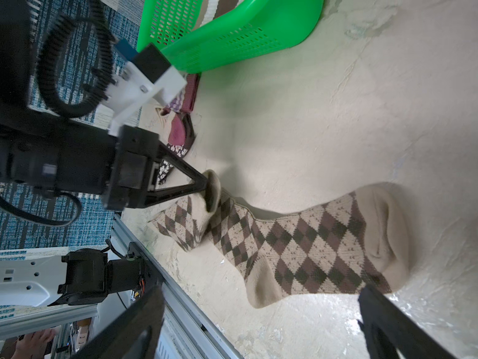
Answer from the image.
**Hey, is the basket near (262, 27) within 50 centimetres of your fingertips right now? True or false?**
true

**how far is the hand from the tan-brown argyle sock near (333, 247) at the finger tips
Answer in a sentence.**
Distance from the claw tips to the tan-brown argyle sock near (333, 247) is estimated at 12.3 centimetres.

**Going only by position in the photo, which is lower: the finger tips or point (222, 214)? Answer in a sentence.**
The finger tips are lower in the photo.

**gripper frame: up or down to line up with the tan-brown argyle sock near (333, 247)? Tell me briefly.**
Go down.

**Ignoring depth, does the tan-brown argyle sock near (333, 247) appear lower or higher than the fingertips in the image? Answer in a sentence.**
The tan-brown argyle sock near (333, 247) is higher in the image.

